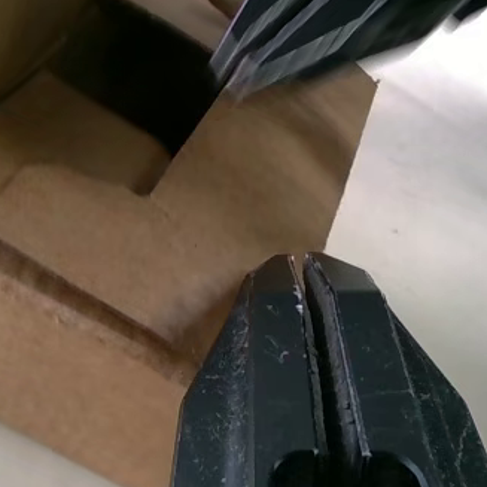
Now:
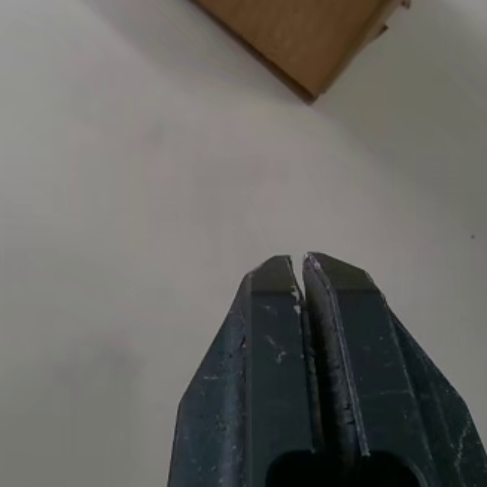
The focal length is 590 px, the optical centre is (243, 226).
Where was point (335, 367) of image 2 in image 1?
on the gripper
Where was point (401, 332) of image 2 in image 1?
on the gripper
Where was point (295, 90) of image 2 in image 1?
hidden
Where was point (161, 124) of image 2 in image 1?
out of view
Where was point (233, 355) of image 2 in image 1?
on the gripper
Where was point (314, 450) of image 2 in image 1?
on the gripper
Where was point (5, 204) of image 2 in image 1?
out of view
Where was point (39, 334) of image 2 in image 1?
out of view
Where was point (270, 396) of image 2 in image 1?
on the gripper
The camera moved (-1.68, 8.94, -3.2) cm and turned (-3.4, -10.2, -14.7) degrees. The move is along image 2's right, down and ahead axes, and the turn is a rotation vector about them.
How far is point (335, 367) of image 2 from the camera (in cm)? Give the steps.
Match in image 1: it moves with the camera, so can't triangulate
Estimated depth ≈ 6.7 cm
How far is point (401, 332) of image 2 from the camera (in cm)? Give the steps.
Match in image 1: it moves with the camera, so can't triangulate
Estimated depth ≈ 7.1 cm
